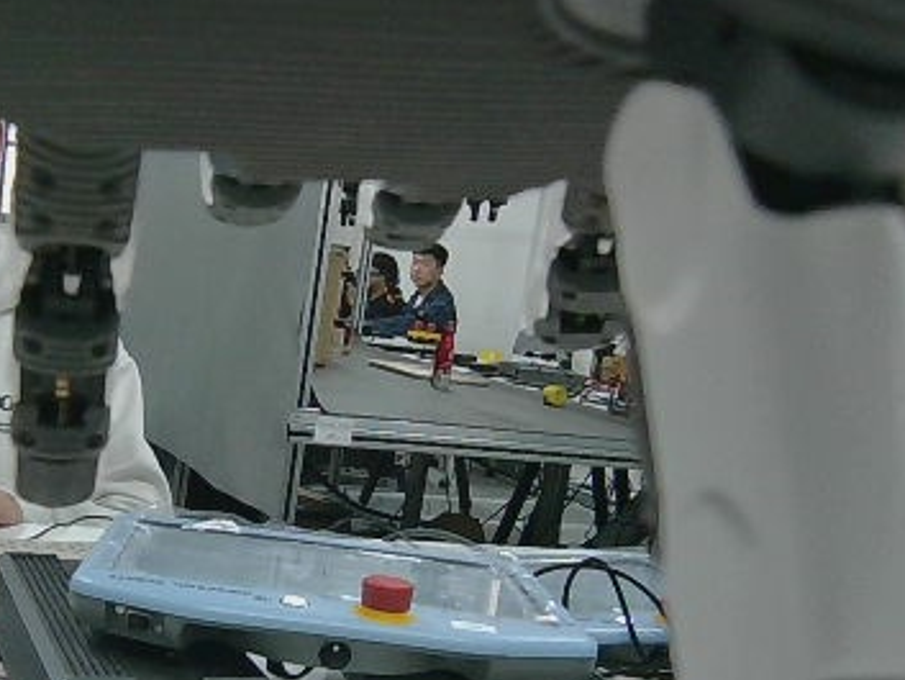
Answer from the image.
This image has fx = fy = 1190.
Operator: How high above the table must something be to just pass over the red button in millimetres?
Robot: 32mm
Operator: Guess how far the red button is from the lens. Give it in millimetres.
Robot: 658mm
